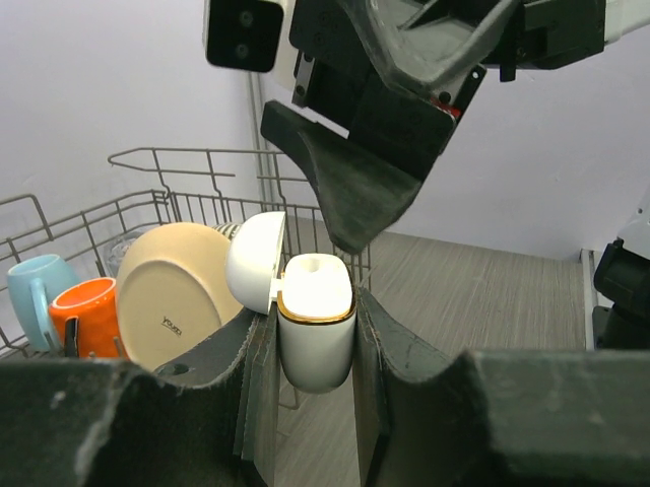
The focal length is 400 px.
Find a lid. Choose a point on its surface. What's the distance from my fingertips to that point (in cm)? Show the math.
Where the fingertips would meet: pixel (316, 294), depth ≈ 14.9 cm
Lid: pixel (256, 246), depth ≈ 10.8 cm
Forward = object depth − fingertip depth = 10.8 − 14.9 = -4.1 cm
Right of the fingertips ≈ -1.5 cm
Down from the fingertips ≈ -1.8 cm
Total distance = √(forward² + right² + down²) = √((-4.1)² + (-1.5)² + (-1.8)²) = 4.7 cm
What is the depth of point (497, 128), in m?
0.723
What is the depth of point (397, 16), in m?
0.137
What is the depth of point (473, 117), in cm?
73.3
